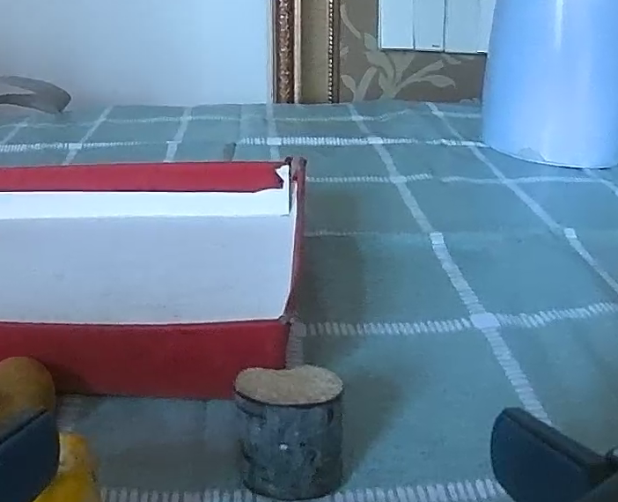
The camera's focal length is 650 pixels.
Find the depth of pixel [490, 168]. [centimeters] Estimated at 53.4 cm.
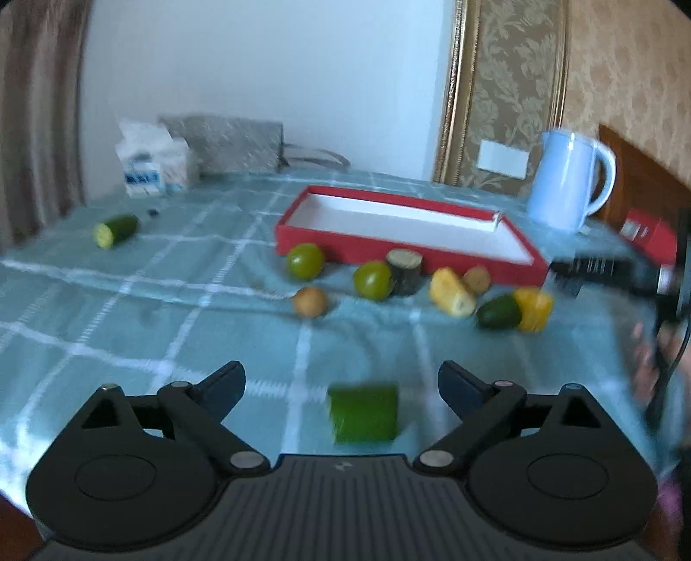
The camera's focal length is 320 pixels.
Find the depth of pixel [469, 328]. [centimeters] Estimated at 26.3 cm.
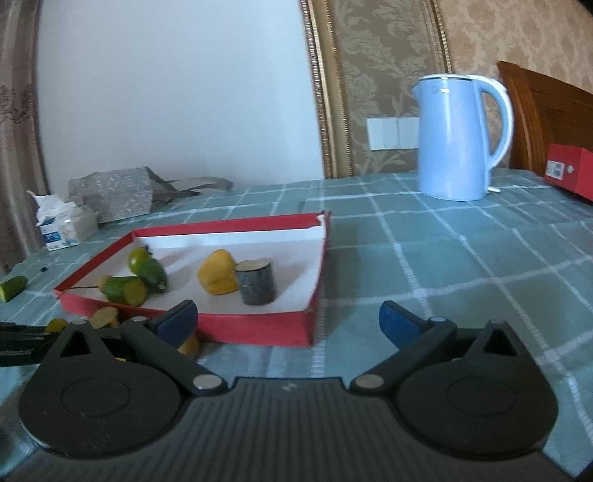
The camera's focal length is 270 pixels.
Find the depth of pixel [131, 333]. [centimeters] Estimated at 7.3 cm.
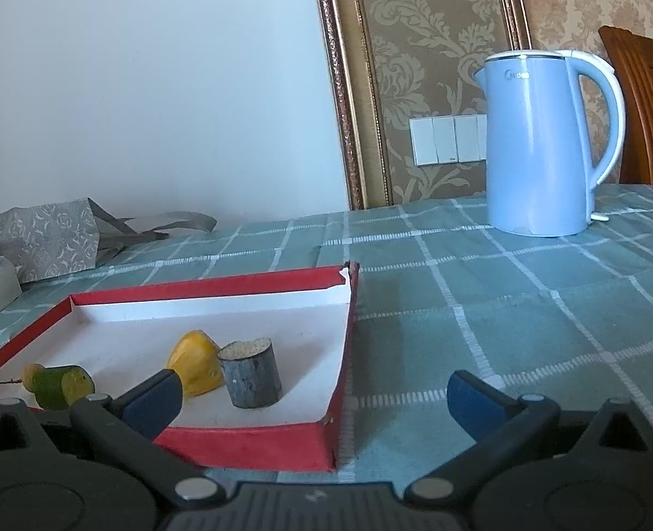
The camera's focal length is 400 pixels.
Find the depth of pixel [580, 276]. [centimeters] Estimated at 33.7 cm.
